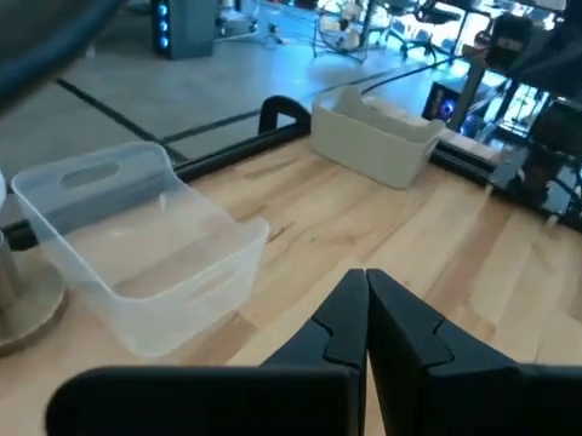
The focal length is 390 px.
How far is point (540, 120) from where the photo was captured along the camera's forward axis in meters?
0.55

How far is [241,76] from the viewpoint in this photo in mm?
3201

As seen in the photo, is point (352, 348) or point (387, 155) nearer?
point (352, 348)

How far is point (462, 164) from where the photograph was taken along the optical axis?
2.183ft

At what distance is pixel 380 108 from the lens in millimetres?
695

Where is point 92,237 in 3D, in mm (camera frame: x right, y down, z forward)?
(-203, 21, 428)

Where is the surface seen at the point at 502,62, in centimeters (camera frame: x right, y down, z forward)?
(24.0, -17.7, 42.3)

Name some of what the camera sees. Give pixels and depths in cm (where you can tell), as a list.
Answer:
- white bin (378,138): 56.8 cm
- clear plastic bin (133,242)

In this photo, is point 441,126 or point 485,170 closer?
point 441,126

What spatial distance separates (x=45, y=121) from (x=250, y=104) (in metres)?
1.20

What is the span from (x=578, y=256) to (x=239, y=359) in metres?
0.49

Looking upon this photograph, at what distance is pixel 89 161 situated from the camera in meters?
0.41

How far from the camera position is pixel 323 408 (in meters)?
0.04

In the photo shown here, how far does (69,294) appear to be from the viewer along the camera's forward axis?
36.8cm

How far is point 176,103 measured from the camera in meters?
2.63

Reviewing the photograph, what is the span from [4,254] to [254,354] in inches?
8.02

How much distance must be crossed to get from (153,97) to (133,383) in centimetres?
286.8

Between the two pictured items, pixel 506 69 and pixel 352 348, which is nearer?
pixel 352 348
